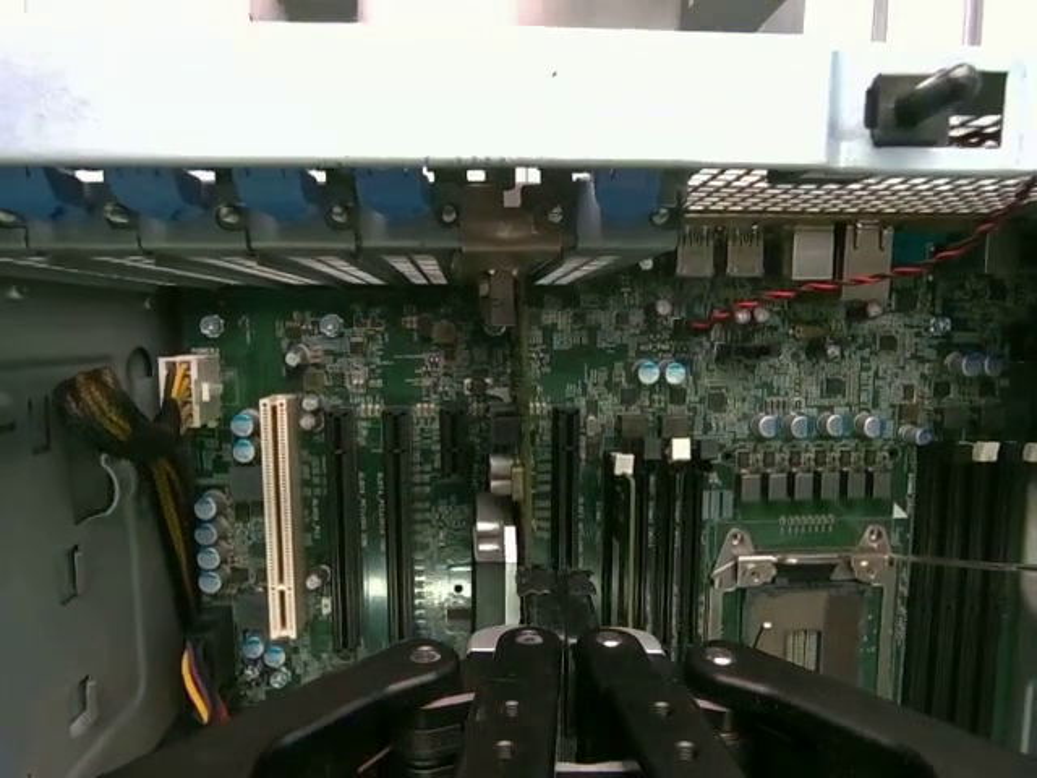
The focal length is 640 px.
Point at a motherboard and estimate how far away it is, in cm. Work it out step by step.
Location: (718, 477)
Opposite edges: (198, 482), (920, 477)
Apparent size = sqrt((920 - 198)**2 + (482 - 477)**2) = 722 px
True size ~ 27.6 cm
Distance = focal length * true size / apparent size = 640 * 27.6 / 722 = 24.5 cm
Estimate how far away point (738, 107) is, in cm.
8.2
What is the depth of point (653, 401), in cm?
23.8
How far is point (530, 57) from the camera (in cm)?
8.0
